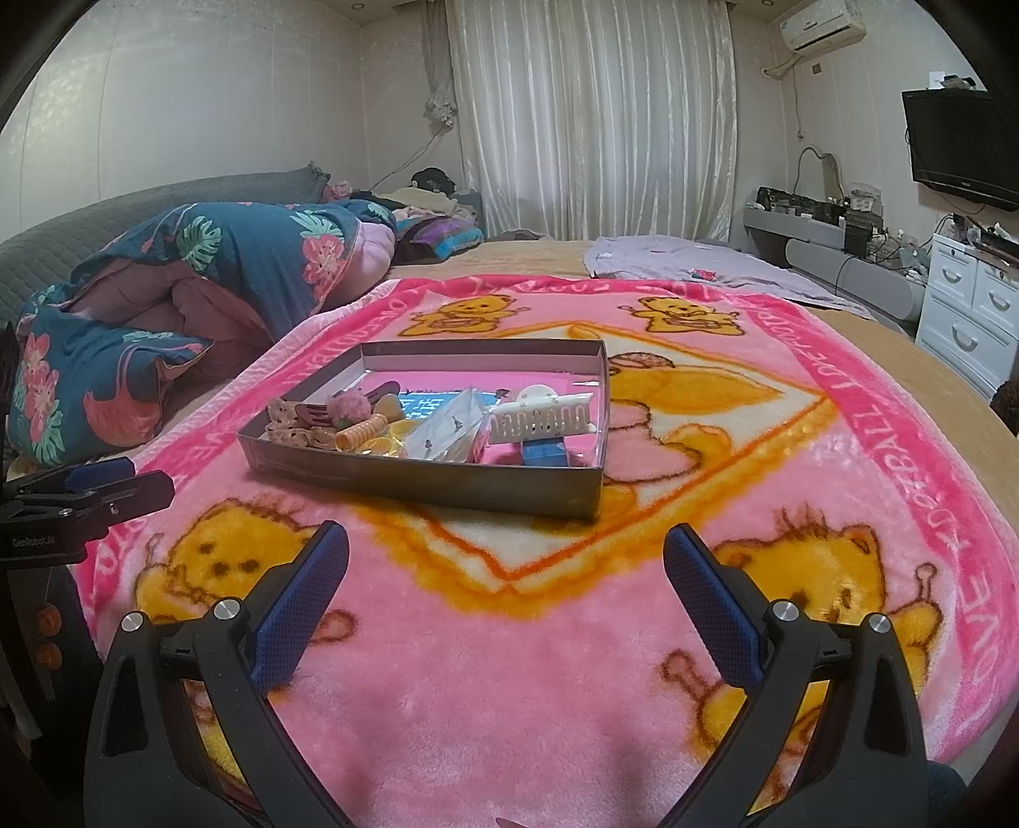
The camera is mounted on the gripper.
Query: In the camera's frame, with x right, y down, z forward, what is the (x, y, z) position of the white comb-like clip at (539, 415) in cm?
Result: 2.3, -0.2, 25.6
